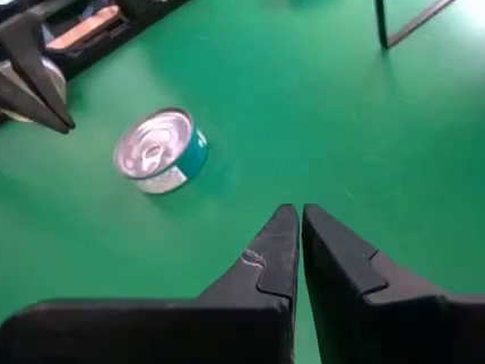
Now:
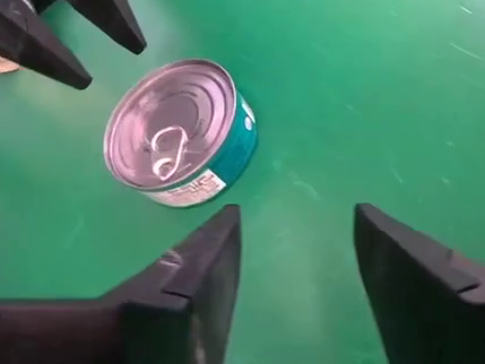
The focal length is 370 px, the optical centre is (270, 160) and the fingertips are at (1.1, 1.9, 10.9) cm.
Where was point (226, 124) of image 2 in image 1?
[186, 142]
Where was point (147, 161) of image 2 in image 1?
[140, 163]
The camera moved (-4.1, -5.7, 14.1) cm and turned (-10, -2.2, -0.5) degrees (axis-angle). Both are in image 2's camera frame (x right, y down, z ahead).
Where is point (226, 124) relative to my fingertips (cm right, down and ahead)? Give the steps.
Same point in image 1: (186, 142)
Lens distortion: small
Without the rotation = (186, 142) rotated by (10, 2.2, 0.5) degrees = (199, 76)
Shift in y = 76 - 124 = -48 px
Pixels from centre = 76 - 160 = -84 px
Depth = (focal length · move down - pixels from centre · move ahead) / shift = (370 · (-5.7) - (-84) · 14.1) / (-48) = (-2109 - (-1184.4)) / (-48) = -924.6 / (-48) = 19.3 cm
Right of the camera = (x - centre x) · depth / focal length = (226 - 270) · 19.3 / 370 = -2.3 cm
Down from the camera = (y - centre y) · depth / focal length = (124 - 160) · 19.3 / 370 = -1.9 cm
From the fingertips = (right, down, depth) - fingertips = (-2.3, -1.9, 19.3) - (1.1, 1.9, 10.9) = (-3.4, -3.8, 8.4) cm
Is that point where the fingertips would close? no
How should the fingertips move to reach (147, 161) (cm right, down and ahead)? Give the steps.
Same point in image 1: (140, 163)
Lens distortion: small
Without the rotation = (140, 163) rotated by (10, 2.2, 0.5) degrees = (154, 97)
Shift in y = 97 - 161 = -64 px
Pixels from centre = 97 - 160 = -63 px
Depth = (focal length · move down - pixels from centre · move ahead) / shift = (370 · (-5.7) - (-63) · 14.1) / (-64) = (-2109 - (-888.3)) / (-64) = -1220.7 / (-64) = 19.1 cm
Right of the camera = (x - centre x) · depth / focal length = (147 - 270) · 19.1 / 370 = -6.3 cm
Down from the camera = (y - centre y) · depth / focal length = (161 - 160) · 19.1 / 370 = 0.1 cm
From the fingertips = (right, down, depth) - fingertips = (-6.3, 0.1, 19.1) - (1.1, 1.9, 10.9) = (-7.4, -1.8, 8.2) cm
Is that point where the fingertips would close? no
